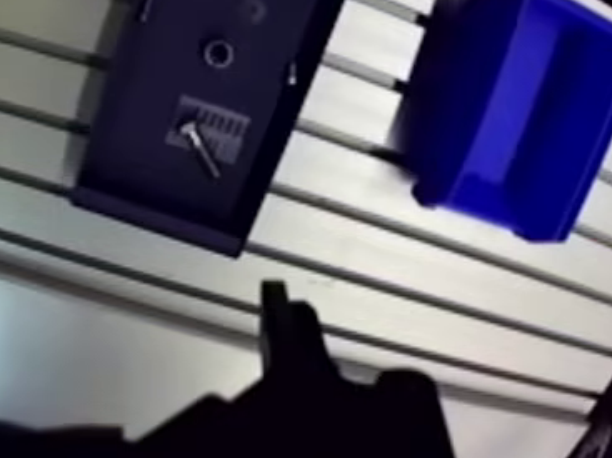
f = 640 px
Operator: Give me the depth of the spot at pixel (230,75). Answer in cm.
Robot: 41.7 cm.
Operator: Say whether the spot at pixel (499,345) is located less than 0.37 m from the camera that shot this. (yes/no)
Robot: No.
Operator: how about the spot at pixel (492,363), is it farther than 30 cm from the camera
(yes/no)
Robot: Yes.
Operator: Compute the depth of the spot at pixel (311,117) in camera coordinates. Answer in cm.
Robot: 44.1 cm.
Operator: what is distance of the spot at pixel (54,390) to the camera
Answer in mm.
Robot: 496 mm.
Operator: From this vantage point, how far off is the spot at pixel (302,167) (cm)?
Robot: 45.6 cm.
